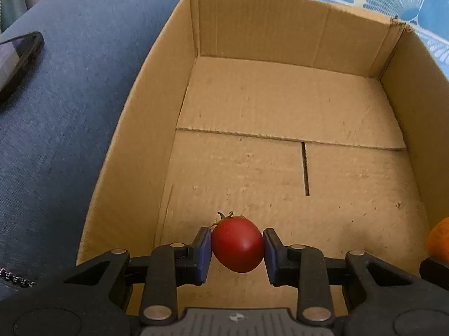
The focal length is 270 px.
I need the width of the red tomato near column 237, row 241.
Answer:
A gripper closing on the red tomato near column 237, row 241 needs an opening of about 3.1 centimetres.
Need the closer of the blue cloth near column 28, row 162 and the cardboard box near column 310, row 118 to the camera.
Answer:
Out of the blue cloth near column 28, row 162 and the cardboard box near column 310, row 118, closest to the camera is the blue cloth.
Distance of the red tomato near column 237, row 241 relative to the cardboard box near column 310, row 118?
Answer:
The distance from the cardboard box near column 310, row 118 to the red tomato near column 237, row 241 is 20.5 centimetres.
